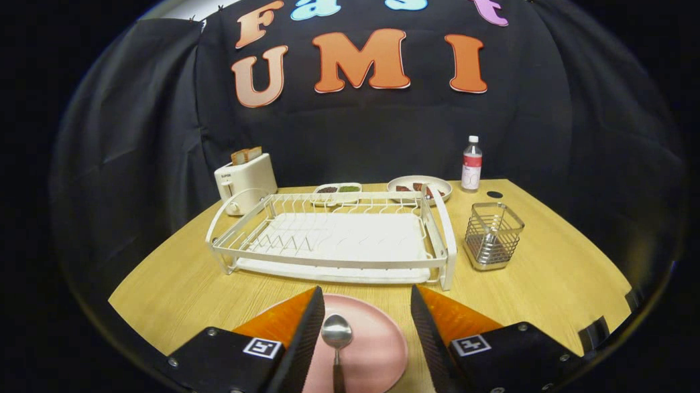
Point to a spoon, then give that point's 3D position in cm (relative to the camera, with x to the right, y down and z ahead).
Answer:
(338, 343), at (-1.6, 18.2, 18.7)

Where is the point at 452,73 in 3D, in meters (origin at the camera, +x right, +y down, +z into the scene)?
(0.360, -0.516, 0.613)

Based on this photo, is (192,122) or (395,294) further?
(192,122)

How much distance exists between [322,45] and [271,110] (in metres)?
0.360

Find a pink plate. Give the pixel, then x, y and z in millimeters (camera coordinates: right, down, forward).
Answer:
[375, 352], at (24, 191, 176)

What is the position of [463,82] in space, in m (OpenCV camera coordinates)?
(0.405, -0.487, 0.618)

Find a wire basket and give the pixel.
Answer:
(493, 235)

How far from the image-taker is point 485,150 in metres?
0.716

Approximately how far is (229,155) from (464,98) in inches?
40.33

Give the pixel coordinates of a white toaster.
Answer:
[245, 181]

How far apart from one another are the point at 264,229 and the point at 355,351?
389 millimetres

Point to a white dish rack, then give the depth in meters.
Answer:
(332, 238), 0.429 meters

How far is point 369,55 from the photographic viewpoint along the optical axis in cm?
63.3

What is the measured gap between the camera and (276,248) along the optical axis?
1.357 feet

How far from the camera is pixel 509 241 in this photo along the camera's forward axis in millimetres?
260

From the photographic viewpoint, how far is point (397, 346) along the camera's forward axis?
17.8cm

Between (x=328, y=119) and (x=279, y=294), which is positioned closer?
(x=279, y=294)

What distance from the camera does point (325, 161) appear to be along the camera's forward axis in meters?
0.843

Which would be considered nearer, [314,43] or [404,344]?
[404,344]

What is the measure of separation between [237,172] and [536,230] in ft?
2.492

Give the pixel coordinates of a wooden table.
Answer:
(546, 285)

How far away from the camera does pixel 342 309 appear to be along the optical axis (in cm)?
24.2

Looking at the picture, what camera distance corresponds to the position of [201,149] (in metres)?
0.839
